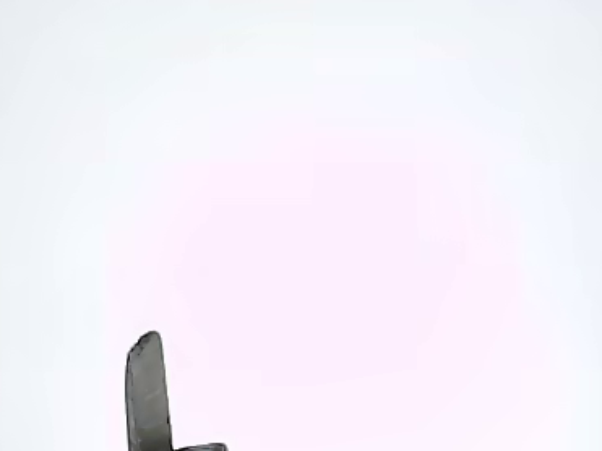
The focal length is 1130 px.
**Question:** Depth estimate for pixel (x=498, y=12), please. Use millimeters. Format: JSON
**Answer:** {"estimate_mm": 347}

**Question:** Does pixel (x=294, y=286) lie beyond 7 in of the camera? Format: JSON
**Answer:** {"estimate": true}

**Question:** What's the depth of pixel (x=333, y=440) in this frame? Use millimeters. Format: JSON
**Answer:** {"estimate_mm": 287}

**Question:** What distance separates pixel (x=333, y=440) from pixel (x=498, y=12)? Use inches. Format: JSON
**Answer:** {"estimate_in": 5.8}

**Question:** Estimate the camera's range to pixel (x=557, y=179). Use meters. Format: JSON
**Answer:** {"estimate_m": 0.318}

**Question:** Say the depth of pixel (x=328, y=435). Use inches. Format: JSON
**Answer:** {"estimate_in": 11.3}

